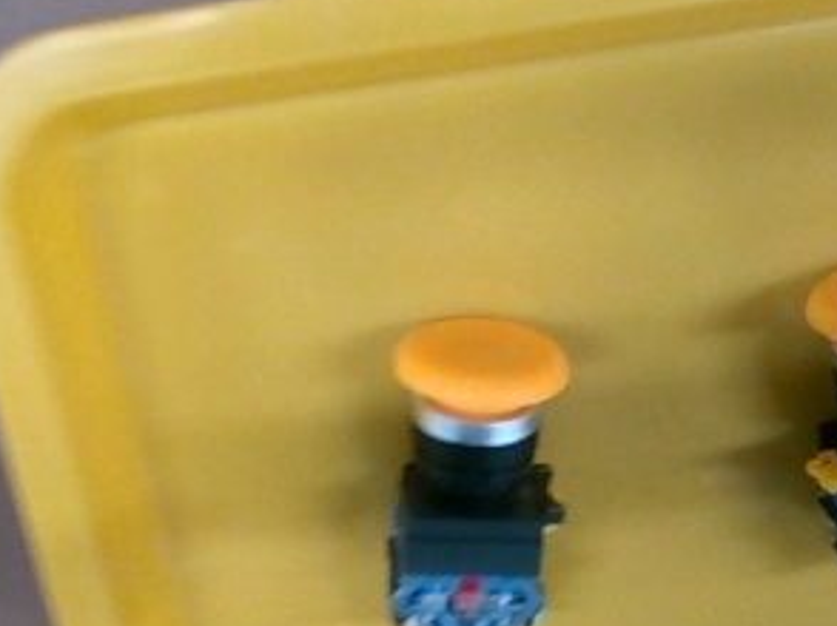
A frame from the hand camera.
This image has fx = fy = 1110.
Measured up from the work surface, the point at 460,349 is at 1.7 cm.
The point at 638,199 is 0.0 cm above the work surface.
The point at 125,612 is 2.4 cm above the work surface.
